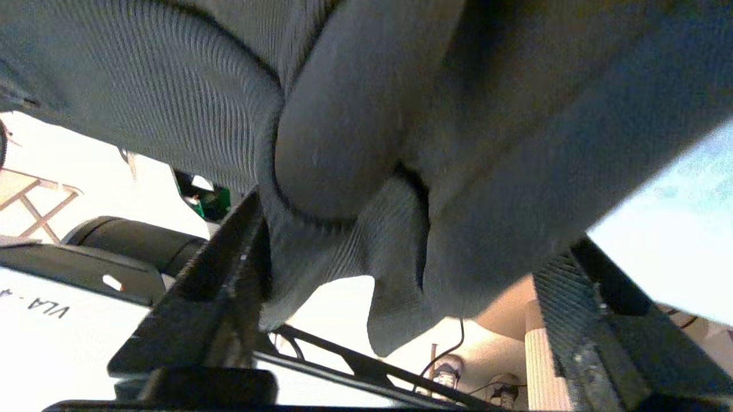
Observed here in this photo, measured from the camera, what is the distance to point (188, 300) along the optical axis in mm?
72

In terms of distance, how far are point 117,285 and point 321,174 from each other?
0.319m

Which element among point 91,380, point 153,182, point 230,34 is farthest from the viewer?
point 153,182

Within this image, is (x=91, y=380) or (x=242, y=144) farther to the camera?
(x=91, y=380)

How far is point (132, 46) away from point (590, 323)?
0.141 metres

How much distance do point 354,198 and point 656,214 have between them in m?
0.108

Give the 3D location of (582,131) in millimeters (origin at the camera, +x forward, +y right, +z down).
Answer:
(62, 37, -13)

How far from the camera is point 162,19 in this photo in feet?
0.325

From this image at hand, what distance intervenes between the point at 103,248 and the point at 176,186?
347 millimetres

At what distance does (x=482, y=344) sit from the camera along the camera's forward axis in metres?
1.120

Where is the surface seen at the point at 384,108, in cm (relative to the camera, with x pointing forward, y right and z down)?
(6.2, 0.3, -1.7)

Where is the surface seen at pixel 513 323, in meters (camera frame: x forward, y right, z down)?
(1.047, 0.419, 0.333)

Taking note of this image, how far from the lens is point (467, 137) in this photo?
0.277 ft

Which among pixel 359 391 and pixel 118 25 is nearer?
pixel 118 25

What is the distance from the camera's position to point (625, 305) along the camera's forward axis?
76 millimetres

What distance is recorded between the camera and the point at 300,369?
0.887 ft

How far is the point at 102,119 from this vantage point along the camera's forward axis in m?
0.141

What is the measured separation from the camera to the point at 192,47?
10.1cm

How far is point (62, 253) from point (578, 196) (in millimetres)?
428

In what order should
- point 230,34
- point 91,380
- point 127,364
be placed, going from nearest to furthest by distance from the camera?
point 127,364 < point 230,34 < point 91,380

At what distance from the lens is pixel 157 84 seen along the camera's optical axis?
0.116 meters
